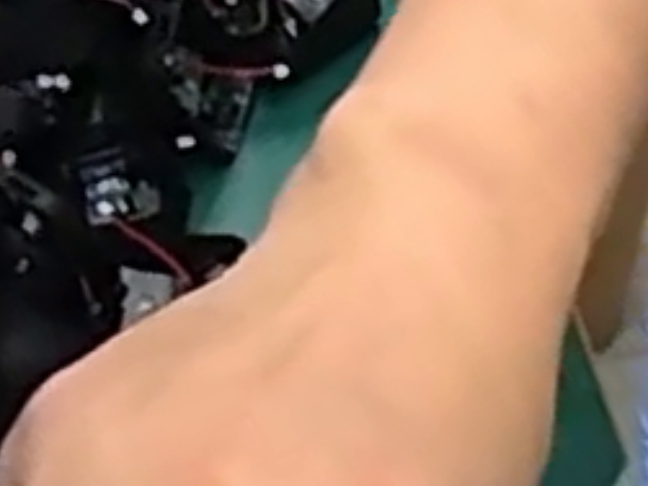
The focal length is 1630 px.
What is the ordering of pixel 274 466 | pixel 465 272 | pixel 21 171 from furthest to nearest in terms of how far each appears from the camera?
pixel 21 171
pixel 465 272
pixel 274 466

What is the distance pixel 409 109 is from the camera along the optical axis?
0.874 ft

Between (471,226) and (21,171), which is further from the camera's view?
(21,171)

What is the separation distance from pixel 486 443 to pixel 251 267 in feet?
0.17

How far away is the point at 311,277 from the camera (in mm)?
252

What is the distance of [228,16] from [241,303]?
1.376 ft

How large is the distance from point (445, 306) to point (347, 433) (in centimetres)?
3.2

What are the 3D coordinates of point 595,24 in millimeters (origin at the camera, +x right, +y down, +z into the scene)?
(46, -37, 277)

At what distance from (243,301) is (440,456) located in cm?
4.4

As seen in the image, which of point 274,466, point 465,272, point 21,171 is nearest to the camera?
point 274,466

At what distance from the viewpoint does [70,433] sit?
225 mm

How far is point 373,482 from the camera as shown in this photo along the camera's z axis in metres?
0.22

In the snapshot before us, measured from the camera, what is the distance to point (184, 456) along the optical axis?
0.21 meters

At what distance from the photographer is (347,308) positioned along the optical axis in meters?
0.24

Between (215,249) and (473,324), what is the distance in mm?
348

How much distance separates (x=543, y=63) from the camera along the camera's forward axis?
272 mm

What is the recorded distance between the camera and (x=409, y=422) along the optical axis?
22.5cm

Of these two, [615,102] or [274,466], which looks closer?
[274,466]

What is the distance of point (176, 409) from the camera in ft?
0.73

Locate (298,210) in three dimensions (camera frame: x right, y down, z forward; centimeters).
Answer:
(-0.4, -0.5, 26.6)

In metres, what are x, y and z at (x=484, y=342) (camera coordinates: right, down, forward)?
(0.024, 0.015, 0.241)

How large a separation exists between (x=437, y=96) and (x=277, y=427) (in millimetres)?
73
